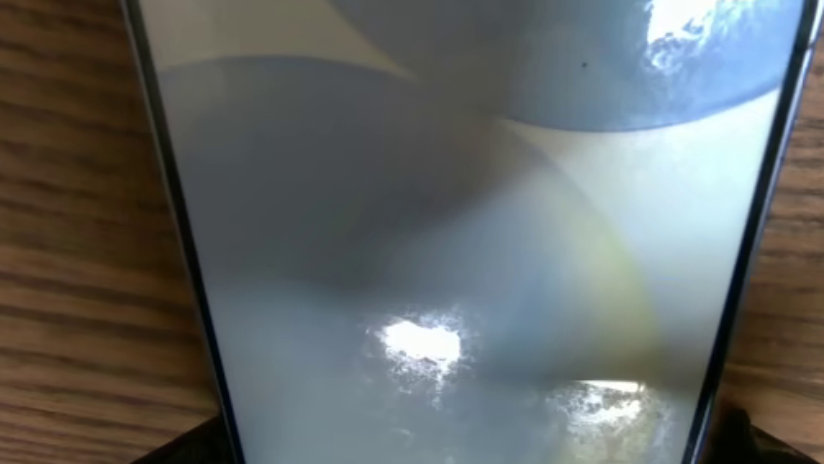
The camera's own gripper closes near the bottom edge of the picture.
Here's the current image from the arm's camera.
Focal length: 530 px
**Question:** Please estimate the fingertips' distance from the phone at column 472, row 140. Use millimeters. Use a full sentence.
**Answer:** The gap between the jaw tips and the phone at column 472, row 140 is about 58 millimeters.

